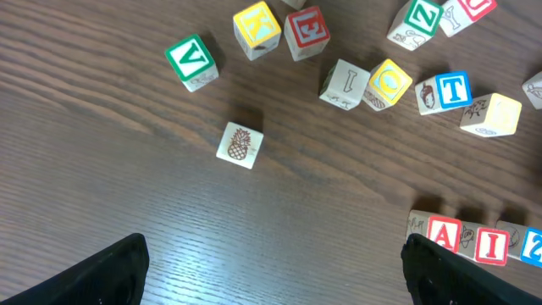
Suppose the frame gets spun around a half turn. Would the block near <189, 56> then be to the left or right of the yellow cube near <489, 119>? right
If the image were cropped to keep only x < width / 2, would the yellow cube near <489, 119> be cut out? yes
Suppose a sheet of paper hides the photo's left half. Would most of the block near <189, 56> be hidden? yes
